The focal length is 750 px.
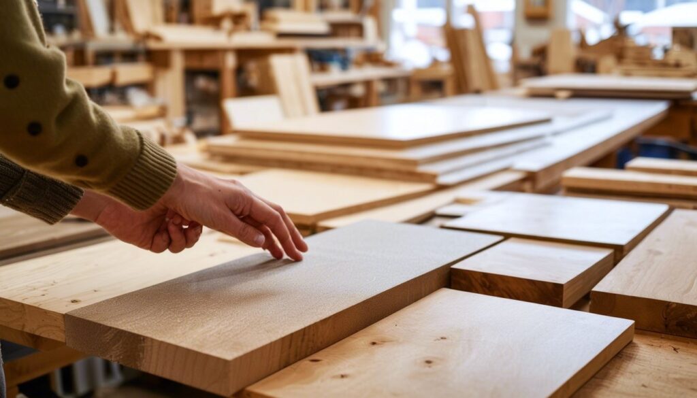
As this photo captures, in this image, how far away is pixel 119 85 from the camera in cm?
499

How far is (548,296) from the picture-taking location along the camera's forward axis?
138 centimetres

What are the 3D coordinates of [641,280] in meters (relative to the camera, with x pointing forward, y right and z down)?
(1.40, 0.54, 0.15)

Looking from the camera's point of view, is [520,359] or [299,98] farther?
[299,98]

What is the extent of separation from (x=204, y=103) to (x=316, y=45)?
1.15 metres

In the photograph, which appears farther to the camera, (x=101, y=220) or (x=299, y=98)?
(x=299, y=98)

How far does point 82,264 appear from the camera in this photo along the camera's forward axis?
1.53 m

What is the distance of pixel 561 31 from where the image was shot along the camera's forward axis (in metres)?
6.28

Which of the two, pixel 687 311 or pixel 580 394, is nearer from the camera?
pixel 580 394

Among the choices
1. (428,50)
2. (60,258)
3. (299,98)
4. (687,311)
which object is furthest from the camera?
(428,50)

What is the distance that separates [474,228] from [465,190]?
51 cm

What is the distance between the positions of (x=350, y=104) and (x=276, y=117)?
12.9ft

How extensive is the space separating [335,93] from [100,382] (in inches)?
209

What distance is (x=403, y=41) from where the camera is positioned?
1070 cm

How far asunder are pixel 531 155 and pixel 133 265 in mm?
1725

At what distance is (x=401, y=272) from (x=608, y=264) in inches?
19.4

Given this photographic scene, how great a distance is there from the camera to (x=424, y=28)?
10609 mm

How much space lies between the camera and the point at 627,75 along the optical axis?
5422 millimetres

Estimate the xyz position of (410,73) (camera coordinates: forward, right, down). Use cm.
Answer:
(855, 71, -142)

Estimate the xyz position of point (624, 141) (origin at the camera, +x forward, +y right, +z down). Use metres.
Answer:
(3.61, 1.33, -0.28)

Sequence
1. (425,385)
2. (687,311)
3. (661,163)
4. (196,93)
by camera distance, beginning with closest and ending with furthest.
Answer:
(425,385) → (687,311) → (661,163) → (196,93)

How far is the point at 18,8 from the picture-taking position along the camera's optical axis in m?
0.94

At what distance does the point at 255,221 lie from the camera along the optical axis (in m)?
1.36
